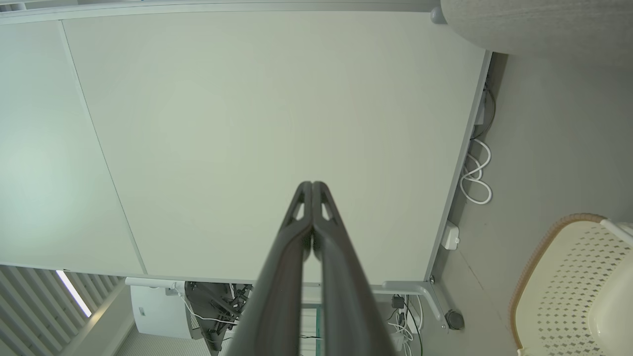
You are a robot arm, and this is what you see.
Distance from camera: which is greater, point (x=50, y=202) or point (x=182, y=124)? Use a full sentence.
Of point (x=50, y=202) and point (x=182, y=124), the camera is farther from point (x=50, y=202).
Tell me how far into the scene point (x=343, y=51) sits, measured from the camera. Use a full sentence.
By my estimate, point (x=343, y=51) is 0.628 m from the camera.
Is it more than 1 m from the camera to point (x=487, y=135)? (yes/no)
no
